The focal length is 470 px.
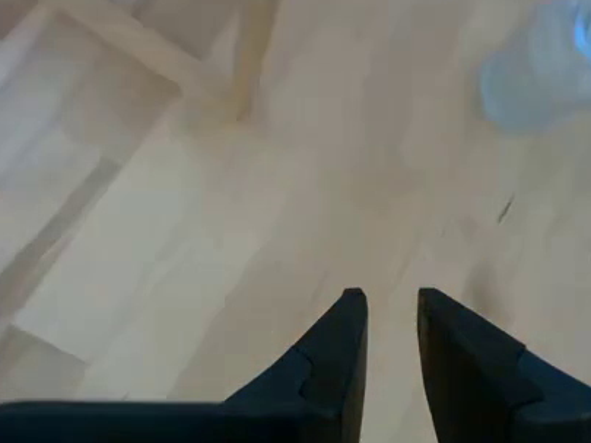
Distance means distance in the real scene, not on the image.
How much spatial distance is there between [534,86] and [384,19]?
0.388ft

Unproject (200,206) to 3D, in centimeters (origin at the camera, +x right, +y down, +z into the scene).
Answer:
(-5.8, -0.9, 30.1)

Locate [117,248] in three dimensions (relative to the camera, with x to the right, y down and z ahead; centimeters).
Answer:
(-10.3, 1.6, 28.9)

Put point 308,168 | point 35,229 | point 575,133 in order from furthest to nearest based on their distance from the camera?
point 575,133 → point 308,168 → point 35,229

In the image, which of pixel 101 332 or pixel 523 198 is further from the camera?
pixel 523 198

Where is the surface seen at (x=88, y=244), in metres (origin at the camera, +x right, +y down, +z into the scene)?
(-0.119, 0.013, 0.286)

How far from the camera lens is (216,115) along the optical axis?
309mm

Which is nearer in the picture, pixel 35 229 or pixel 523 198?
pixel 35 229

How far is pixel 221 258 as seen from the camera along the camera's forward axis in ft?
0.983

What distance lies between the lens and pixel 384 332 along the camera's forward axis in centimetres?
31.4

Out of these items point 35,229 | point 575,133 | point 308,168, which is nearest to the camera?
point 35,229

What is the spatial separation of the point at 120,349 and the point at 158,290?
39 mm

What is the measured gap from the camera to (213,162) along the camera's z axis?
1.002 ft

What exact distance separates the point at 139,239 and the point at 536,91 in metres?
0.269

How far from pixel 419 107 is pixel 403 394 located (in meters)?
0.203

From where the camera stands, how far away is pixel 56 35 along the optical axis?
0.295m

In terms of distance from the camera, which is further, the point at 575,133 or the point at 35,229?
the point at 575,133

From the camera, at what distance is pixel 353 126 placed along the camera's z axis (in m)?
0.327

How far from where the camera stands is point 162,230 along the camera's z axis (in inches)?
11.60

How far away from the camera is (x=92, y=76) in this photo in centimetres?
29.7

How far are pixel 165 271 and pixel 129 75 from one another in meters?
0.123

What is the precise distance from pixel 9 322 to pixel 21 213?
2.38 inches

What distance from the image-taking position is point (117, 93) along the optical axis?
298mm
